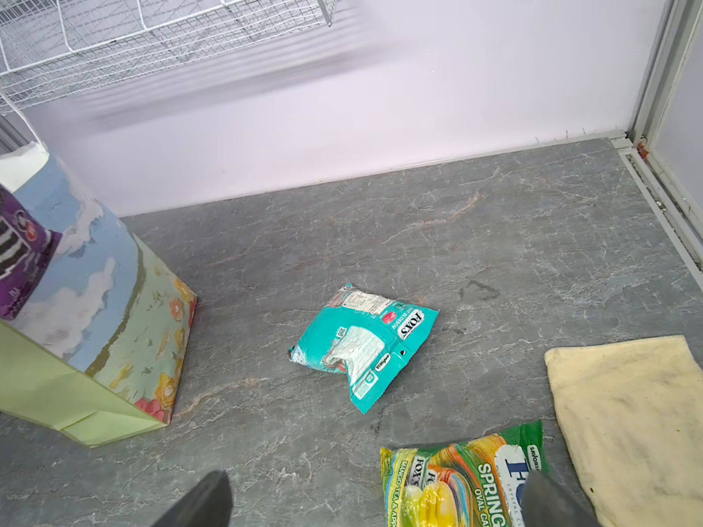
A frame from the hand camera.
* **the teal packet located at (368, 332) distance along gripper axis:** 255 mm
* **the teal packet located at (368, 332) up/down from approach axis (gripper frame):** 116 mm down
